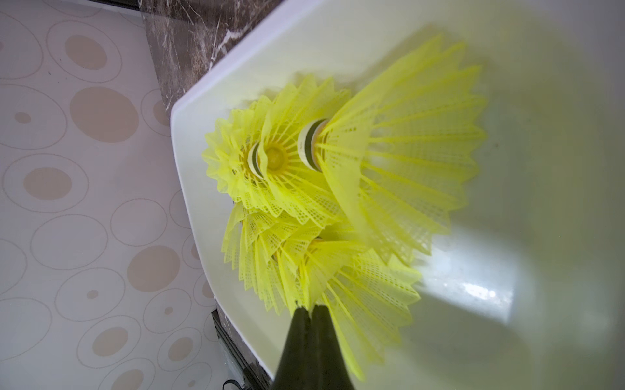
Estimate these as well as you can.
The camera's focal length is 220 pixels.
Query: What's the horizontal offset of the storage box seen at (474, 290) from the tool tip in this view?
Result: Around 2.8 inches to the right.
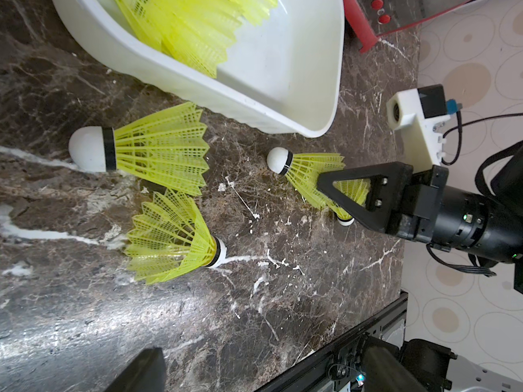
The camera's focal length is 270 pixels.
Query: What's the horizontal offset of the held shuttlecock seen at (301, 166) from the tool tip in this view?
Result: Around 1.7 inches to the right.
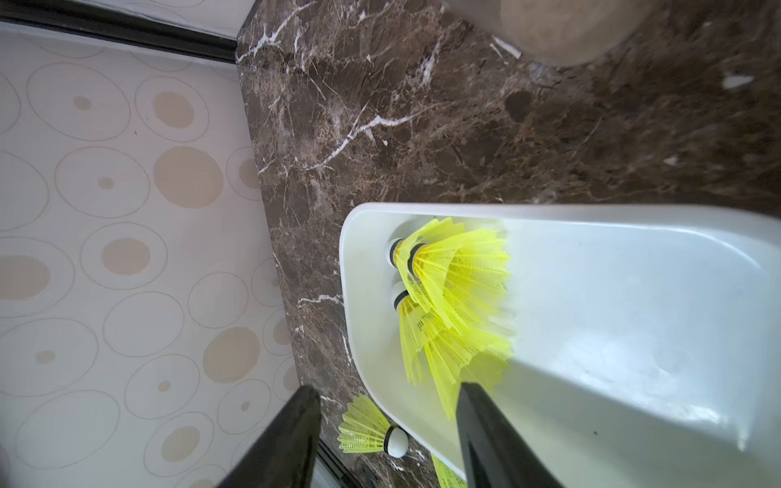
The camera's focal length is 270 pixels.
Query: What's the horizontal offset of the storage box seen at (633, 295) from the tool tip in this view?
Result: Around 5.0 inches to the right.
